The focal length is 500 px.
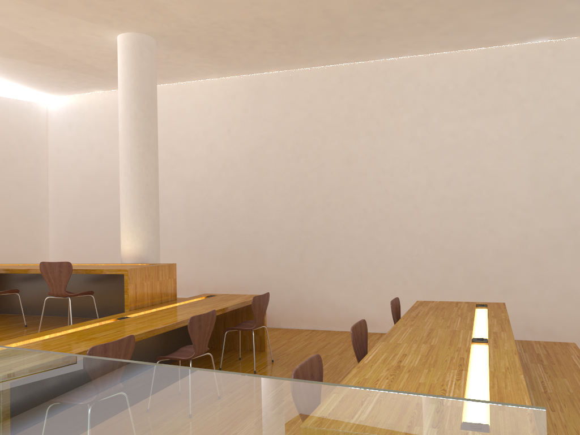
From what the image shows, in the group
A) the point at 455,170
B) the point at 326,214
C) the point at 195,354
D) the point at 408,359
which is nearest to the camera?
the point at 408,359

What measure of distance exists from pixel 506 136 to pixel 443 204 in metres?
1.05

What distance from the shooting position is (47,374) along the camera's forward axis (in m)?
2.22

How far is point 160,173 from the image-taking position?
7474 mm

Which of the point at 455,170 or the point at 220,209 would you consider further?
the point at 220,209

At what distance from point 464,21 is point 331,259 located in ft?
10.3

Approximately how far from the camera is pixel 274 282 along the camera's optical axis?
6768 mm

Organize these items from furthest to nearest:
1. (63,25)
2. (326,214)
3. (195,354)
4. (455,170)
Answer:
1. (326,214)
2. (455,170)
3. (63,25)
4. (195,354)

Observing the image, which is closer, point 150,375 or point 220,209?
point 150,375

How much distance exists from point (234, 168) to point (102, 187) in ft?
7.63

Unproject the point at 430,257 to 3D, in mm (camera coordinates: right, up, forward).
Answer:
(1687, -480, 6044)

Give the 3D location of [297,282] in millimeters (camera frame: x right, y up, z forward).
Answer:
(101, -866, 6650)

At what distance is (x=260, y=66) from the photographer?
664 centimetres

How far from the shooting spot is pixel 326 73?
21.5 feet

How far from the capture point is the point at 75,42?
5893mm

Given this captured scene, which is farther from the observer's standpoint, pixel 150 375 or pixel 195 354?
pixel 195 354

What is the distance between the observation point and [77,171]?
8.05 metres

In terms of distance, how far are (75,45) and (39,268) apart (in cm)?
275

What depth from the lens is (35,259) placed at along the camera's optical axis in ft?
26.2

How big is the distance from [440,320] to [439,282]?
2.45 metres

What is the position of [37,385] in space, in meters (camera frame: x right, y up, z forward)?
(-1.13, -0.75, 2.24)

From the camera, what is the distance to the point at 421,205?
20.0ft

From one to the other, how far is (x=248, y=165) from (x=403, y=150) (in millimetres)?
2111
